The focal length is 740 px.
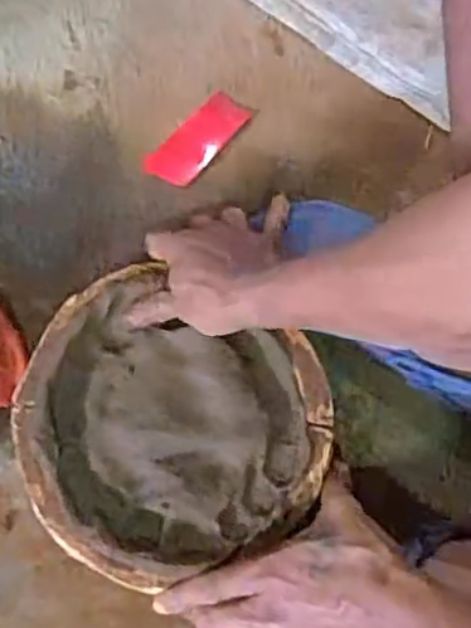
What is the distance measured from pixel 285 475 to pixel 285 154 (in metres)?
0.292

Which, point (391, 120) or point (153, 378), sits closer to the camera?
point (153, 378)

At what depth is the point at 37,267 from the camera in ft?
2.065

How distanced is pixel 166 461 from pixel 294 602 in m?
0.128

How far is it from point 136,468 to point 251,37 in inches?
16.87

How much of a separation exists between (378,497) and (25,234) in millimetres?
360

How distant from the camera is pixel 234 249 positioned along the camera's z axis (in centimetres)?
52.9

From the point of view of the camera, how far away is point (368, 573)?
473 millimetres

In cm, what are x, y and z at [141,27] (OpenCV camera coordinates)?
(-9.5, -29.1, 70.7)

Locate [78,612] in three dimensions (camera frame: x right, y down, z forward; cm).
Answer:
(-11.7, 21.3, 57.1)

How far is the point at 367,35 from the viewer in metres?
0.705

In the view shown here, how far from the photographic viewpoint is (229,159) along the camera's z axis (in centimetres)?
67.6

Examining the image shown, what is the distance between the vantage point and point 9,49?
27.03 inches

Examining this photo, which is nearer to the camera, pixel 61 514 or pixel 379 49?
pixel 61 514

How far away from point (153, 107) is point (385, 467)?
1.234 feet

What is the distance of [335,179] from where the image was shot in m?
0.677

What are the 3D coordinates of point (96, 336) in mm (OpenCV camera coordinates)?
(-108, 15, 571)

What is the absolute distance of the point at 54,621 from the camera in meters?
0.567

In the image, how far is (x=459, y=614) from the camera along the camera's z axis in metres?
0.429

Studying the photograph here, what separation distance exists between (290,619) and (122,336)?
0.730ft

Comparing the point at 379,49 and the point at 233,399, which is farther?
the point at 379,49
